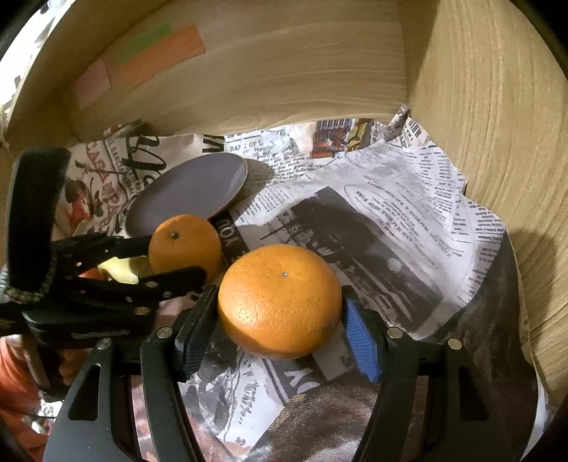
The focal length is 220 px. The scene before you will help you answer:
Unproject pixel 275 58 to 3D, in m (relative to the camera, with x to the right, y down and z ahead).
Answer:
(-0.004, -0.272, 0.257)

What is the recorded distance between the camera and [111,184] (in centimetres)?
32.6

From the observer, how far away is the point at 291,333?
8.3 cm

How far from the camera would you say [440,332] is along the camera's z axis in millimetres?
112

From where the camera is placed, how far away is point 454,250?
0.527ft

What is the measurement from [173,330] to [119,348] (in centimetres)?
2.6

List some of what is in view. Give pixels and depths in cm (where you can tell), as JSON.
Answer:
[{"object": "side board", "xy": [497, 117]}, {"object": "back board", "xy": [269, 67], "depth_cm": 27.1}]

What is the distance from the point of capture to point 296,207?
23.2 centimetres

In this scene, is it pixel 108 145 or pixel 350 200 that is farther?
pixel 108 145

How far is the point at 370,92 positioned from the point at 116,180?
0.470 metres

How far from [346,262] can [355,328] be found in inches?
3.64

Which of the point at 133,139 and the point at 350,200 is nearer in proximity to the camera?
the point at 350,200

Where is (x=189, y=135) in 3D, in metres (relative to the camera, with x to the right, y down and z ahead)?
(-0.158, -0.177, 0.339)

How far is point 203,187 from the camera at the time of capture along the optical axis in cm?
29.7

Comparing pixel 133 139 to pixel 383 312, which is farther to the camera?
pixel 133 139

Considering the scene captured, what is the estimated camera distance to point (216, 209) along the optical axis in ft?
0.811

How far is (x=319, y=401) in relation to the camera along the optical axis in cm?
9.5

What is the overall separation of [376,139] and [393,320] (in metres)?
0.305
